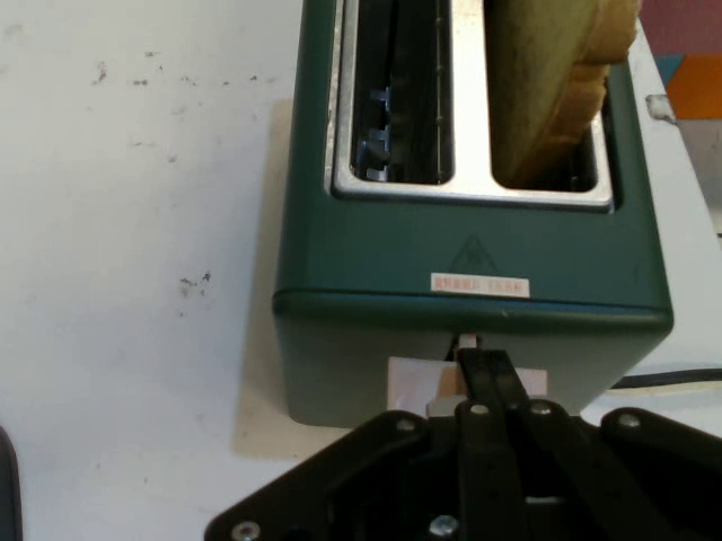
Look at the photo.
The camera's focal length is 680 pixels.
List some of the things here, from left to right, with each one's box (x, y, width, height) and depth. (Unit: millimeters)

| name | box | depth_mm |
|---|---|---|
| black plastic object | [0, 427, 23, 114] | 316 |
| green toaster | [273, 0, 400, 427] | 216 |
| bread slice | [485, 0, 155, 188] | 241 |

